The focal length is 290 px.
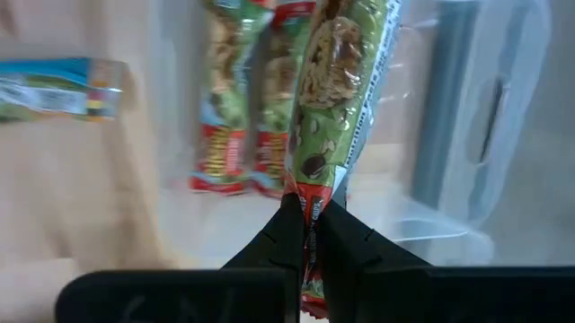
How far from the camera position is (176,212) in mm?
214

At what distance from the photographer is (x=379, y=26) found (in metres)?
0.07

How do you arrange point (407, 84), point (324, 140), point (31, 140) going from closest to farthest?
point (324, 140), point (31, 140), point (407, 84)

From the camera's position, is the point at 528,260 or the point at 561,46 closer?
the point at 561,46

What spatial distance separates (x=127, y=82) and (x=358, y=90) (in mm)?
161

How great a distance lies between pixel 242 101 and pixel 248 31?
4.1 centimetres

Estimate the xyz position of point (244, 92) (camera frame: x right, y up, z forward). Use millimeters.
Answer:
(-26, 43, 183)

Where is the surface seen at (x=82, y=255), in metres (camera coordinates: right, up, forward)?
(-0.144, -0.067, 0.205)

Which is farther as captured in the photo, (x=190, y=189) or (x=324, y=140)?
(x=190, y=189)

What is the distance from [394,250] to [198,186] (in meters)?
0.17

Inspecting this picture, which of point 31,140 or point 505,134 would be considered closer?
point 31,140

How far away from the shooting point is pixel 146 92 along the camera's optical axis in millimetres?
185

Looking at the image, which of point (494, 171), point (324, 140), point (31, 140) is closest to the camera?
point (324, 140)

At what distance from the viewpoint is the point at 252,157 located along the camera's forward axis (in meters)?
0.20

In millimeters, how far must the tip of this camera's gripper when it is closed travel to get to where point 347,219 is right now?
27

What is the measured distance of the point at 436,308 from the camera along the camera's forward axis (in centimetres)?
3.7

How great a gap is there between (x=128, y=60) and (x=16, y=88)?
0.183ft

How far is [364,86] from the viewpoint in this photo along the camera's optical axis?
7.4cm

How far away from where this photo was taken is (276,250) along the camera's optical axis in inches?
2.56

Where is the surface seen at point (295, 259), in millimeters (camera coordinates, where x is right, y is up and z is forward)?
(2, -21, 61)

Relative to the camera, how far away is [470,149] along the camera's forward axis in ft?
0.88

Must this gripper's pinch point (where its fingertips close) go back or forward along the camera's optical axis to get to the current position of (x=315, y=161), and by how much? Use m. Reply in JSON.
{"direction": "back", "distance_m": 0.032}

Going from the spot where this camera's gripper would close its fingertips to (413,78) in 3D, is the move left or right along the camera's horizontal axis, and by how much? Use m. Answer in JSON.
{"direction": "right", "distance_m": 0.091}

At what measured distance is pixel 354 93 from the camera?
0.07 metres

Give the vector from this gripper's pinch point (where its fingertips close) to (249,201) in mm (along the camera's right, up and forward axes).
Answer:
(-39, -13, 118)

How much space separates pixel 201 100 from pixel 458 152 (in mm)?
226

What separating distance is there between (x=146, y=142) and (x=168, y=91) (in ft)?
0.12
